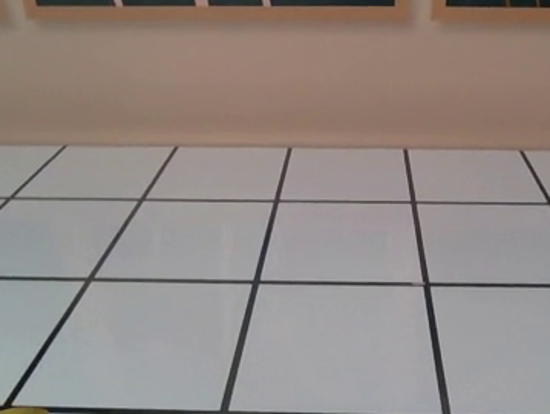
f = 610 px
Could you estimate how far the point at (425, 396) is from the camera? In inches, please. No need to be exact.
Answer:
The depth is 11 inches.
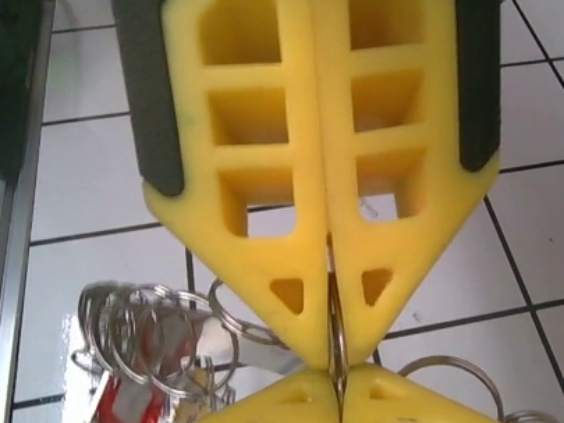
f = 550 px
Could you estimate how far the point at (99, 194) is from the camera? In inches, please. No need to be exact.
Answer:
The depth is 15 inches.
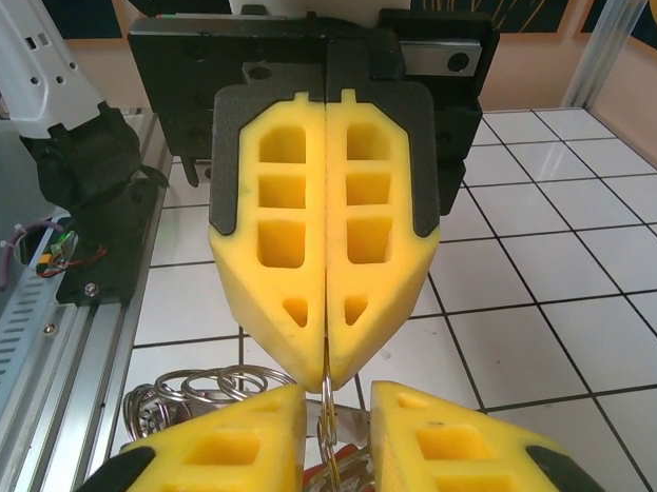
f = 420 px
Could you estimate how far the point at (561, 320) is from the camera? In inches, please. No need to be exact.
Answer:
The depth is 16 inches.
